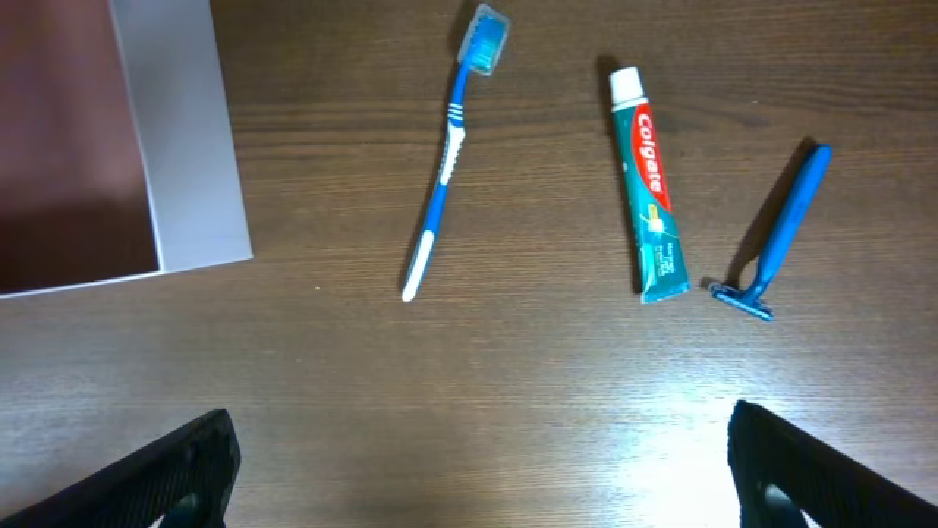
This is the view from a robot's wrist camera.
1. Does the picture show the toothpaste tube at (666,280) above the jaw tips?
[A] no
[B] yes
B
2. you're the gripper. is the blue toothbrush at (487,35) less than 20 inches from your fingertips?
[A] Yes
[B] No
A
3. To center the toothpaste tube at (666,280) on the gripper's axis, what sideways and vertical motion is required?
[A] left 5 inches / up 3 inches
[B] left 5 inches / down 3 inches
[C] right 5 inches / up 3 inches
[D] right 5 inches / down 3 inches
D
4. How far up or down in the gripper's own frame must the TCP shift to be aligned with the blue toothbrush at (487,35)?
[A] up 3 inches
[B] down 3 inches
A
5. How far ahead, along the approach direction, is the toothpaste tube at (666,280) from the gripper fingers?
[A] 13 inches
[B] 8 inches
B
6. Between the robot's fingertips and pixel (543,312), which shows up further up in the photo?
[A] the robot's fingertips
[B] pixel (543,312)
B
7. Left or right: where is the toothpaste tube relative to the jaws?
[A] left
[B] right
B
